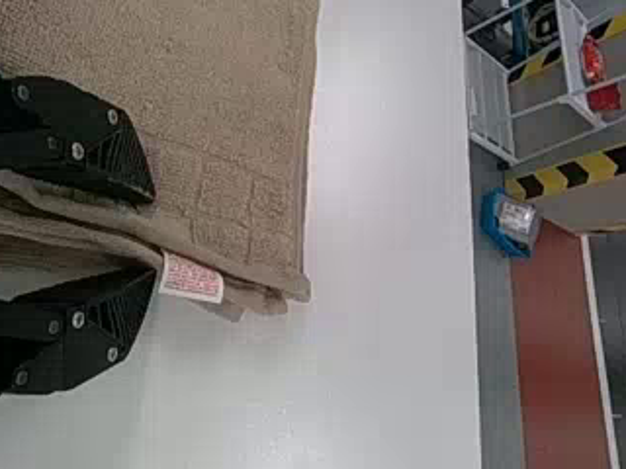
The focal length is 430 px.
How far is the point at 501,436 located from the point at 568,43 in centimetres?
162.4

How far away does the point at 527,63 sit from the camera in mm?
2189

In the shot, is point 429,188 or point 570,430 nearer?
point 429,188

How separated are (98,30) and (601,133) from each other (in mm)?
2108

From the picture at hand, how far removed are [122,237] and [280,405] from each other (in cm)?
12.5

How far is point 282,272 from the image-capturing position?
0.761ft

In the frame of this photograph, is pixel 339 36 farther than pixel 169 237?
Yes

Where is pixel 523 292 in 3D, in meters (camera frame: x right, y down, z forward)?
(1.041, 0.286, 2.132)

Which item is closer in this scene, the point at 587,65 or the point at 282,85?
the point at 282,85

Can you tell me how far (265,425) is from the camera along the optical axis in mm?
224

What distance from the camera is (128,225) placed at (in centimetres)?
18.0

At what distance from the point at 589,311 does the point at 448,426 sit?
274.2cm

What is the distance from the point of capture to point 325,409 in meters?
0.249

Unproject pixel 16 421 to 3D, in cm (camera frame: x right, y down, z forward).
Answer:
(-11.7, 7.4, 16.2)

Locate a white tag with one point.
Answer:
(192, 278)

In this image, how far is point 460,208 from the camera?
37.5cm

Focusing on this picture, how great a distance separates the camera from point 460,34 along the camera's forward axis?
1.446 feet

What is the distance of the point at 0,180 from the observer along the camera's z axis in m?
0.154
